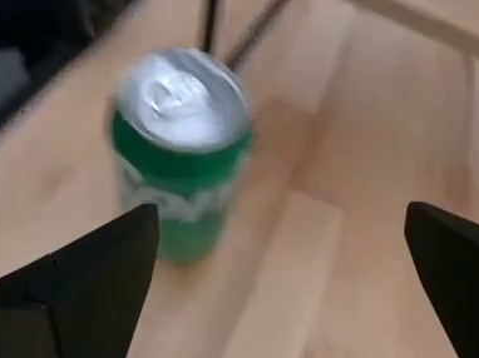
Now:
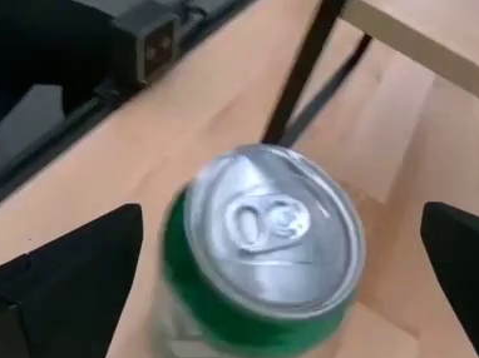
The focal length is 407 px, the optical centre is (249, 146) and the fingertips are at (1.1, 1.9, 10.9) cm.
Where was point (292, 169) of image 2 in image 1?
[193, 60]
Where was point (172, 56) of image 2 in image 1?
[115, 10]
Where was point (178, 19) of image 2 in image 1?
out of view
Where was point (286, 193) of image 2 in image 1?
[187, 75]
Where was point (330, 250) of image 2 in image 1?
[222, 110]
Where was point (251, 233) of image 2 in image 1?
[163, 102]
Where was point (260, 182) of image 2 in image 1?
[168, 69]
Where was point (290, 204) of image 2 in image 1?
[190, 81]
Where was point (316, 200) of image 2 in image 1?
[211, 79]
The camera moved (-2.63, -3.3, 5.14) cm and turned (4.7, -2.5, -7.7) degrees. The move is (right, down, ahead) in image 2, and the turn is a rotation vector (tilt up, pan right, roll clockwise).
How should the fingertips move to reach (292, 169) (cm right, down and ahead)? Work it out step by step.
In image 1: (193, 60)
Lens distortion: small
With the camera's turn undone = (193, 60) rotated by (-4.7, 2.5, 7.7) degrees = (221, 89)
Shift in y = 89 - 169 = -80 px
Pixels from centre = 89 - 146 = -57 px
Depth = (focal length * move down - pixels from centre * move ahead) / shift = (407 * (-3.3) - (-57) * 5.14) / (-80) = (-1343.1 - (-292.98)) / (-80) = -1050.12 / (-80) = 13.1 cm
Right of the camera = (x - centre x) * depth / focal length = (292 - 249) * 13.1 / 407 = 1.4 cm
Down from the camera = (y - centre y) * depth / focal length = (169 - 146) * 13.1 / 407 = 0.7 cm
From the fingertips = (right, down, depth) - fingertips = (1.4, 0.7, 13.1) - (1.1, 1.9, 10.9) = (0.3, -1.2, 2.2) cm
Between the fingers? no
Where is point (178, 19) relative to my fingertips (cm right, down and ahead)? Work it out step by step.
In image 1: out of view, so can't triangulate
Estimated depth ≈ 29.6 cm
Right of the camera = (x - centre x) * depth / focal length = (178 - 249) * 29.6 / 407 = -5.2 cm
Down from the camera = (y - centre y) * depth / focal length = (19 - 146) * 29.6 / 407 = -9.2 cm
From the fingertips = (right, down, depth) - fingertips = (-5.2, -9.2, 29.6) - (1.1, 1.9, 10.9) = (-6.3, -11.1, 18.7) cm
Between the fingers? no
